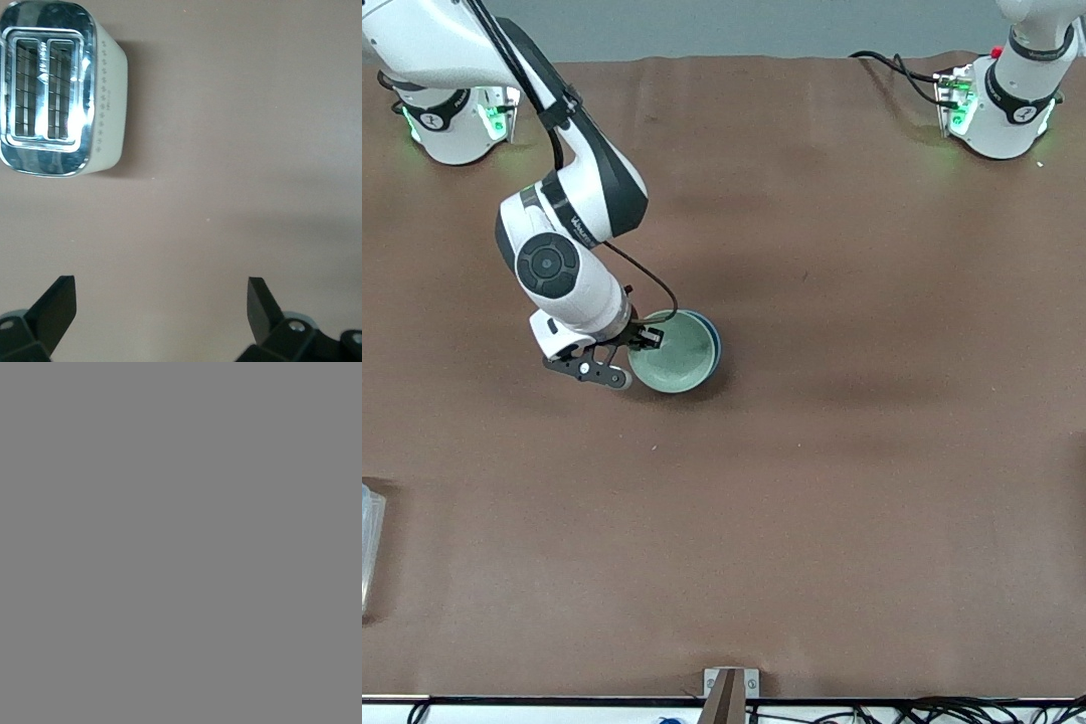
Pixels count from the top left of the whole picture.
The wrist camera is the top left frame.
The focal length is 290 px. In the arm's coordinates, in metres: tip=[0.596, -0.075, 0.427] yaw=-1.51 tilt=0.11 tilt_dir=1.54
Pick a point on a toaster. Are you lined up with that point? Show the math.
Toaster: pixel (56, 87)
Going straight down, the gripper lands at: (198, 198)
Offset right in the image ≈ -0.209 m
Offset up in the image ≈ 0.192 m
Image right, in the arm's axes = (cos(yaw), sin(yaw)) = (cos(-1.51), sin(-1.51)) = (0.061, -0.998)
Image up, in the arm's axes = (-sin(yaw), cos(yaw)) = (0.998, 0.061)
Move = offset right * image right + offset up * image up = -0.209 * (0.061, -0.998) + 0.192 * (0.998, 0.061) = (0.179, 0.220) m
New position = tip + move = (0.596, -0.075) + (0.179, 0.220) = (0.775, 0.145) m
Length of the move = sqrt(0.179^2 + 0.220^2) = 0.284 m
Lined up (within 0.02 m)? 0.284 >= 0.02, so no
